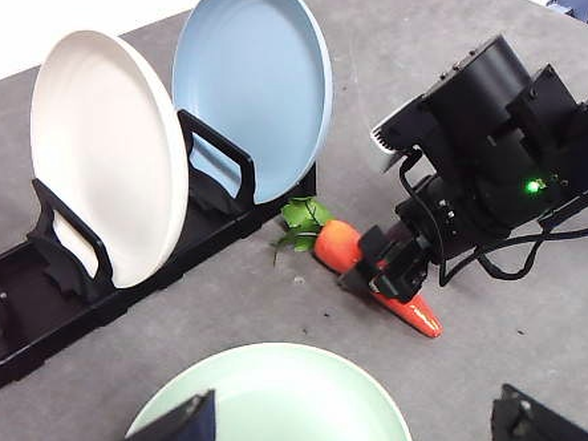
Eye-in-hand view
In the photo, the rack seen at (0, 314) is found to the left of the gripper.
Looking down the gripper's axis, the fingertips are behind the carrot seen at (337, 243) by 38.3 centimetres.
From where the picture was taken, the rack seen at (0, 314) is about 46.7 centimetres away.
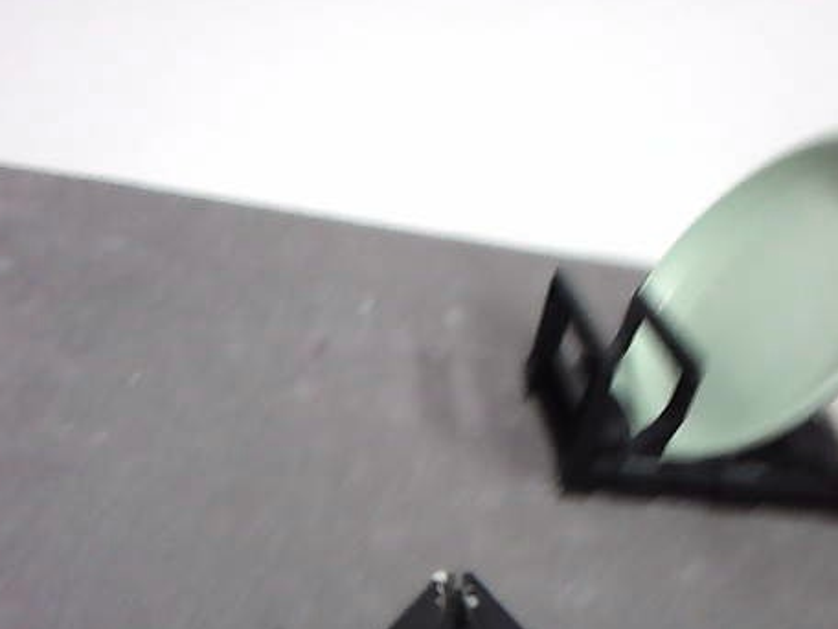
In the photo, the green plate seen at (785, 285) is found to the right of the gripper.
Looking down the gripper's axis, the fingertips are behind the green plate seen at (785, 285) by 34.7 centimetres.
